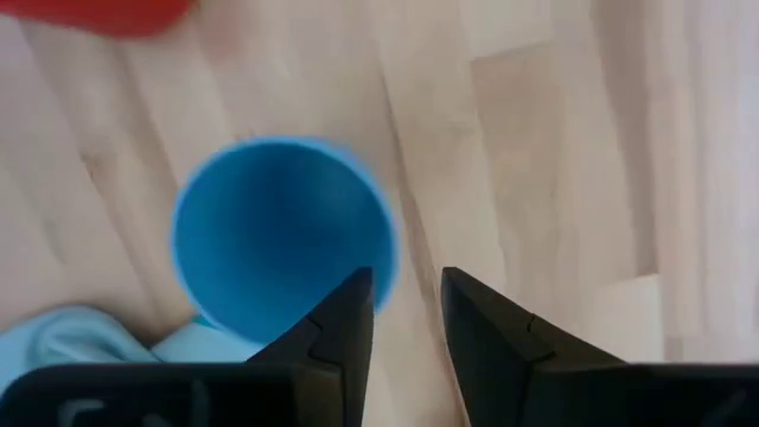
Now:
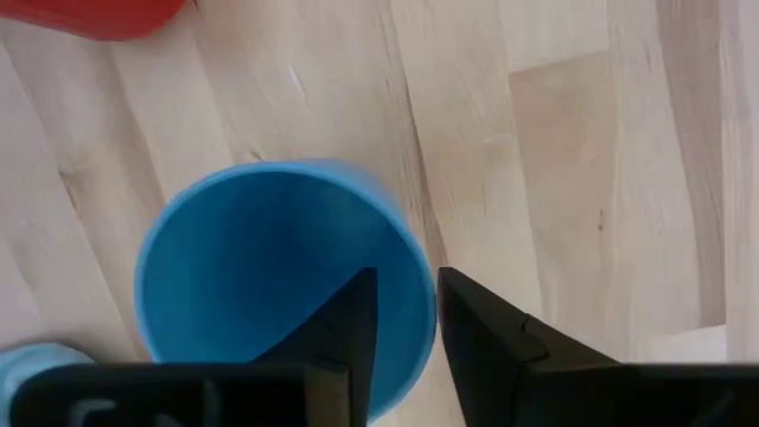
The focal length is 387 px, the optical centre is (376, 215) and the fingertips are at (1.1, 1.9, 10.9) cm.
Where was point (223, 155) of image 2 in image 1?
[225, 136]
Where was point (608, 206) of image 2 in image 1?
[558, 177]
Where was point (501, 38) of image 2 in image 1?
[463, 30]
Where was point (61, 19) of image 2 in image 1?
[77, 20]
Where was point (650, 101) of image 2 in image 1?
[591, 84]
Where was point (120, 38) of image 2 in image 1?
[132, 37]
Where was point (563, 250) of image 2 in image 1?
[521, 216]
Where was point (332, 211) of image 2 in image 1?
[321, 182]
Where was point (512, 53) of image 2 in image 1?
[474, 43]
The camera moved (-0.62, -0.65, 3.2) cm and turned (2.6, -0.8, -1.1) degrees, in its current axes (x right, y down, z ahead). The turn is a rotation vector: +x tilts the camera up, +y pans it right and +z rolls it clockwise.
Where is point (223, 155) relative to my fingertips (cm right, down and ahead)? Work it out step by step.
In image 1: (225, 136)
Lens distortion: small
Corrected for the turn = (225, 136) rotated by (-2.6, 0.8, 1.1) degrees = (234, 152)
Shift in x = 234 - 223 = 11 px
Pixels from centre = 234 - 376 = -142 px
Depth = (focal length * move right - pixels from centre * move ahead) / shift = (387 * (-0.62) - (-142) * 3.2) / 11 = (-239.94 - (-454.4)) / 11 = 214.46 / 11 = 19.5 cm
Right of the camera = (x - centre x) * depth / focal length = (223 - 376) * 19.5 / 387 = -7.7 cm
Down from the camera = (y - centre y) * depth / focal length = (155 - 215) * 19.5 / 387 = -3.0 cm
From the fingertips = (right, down, depth) - fingertips = (-7.7, -3.0, 19.5) - (1.1, 1.9, 10.9) = (-8.8, -4.9, 8.6) cm
Between the fingers? no
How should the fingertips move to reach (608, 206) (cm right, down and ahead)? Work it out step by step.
In image 1: (558, 177)
Lens distortion: small
Corrected for the turn = (558, 177) rotated by (-2.6, 0.8, 1.1) degrees = (565, 198)
Shift in x = 565 - 608 = -43 px
Pixels from centre = 565 - 376 = 189 px
Depth = (focal length * move right - pixels from centre * move ahead) / shift = (387 * (-0.62) - 189 * 3.2) / (-43) = (-239.94 - 604.8) / (-43) = -844.74 / (-43) = 19.6 cm
Right of the camera ~ 11.9 cm
Down from the camera ~ -0.4 cm
From the fingertips = (right, down, depth) - fingertips = (11.9, -0.4, 19.6) - (1.1, 1.9, 10.9) = (10.8, -2.3, 8.7) cm
Between the fingers? no
